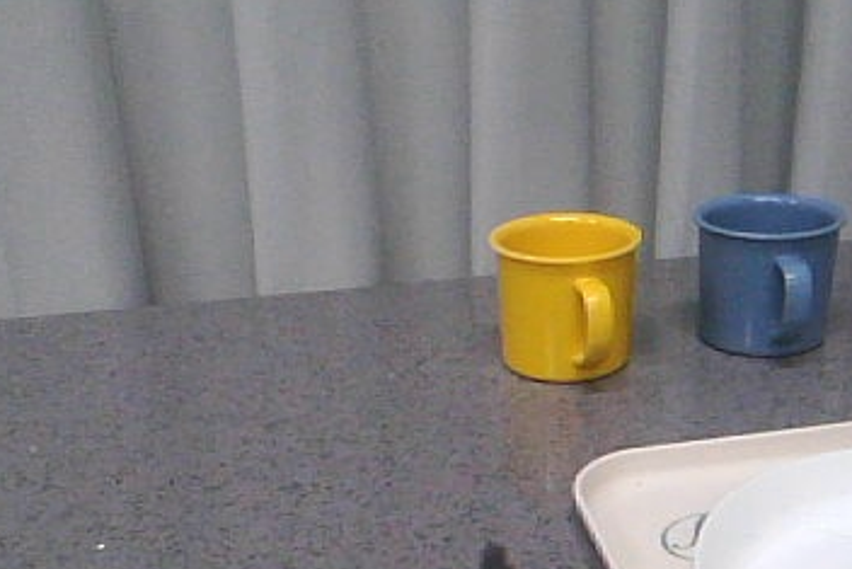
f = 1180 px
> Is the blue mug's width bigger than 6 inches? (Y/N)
N
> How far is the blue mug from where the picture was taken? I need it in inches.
22.9 inches
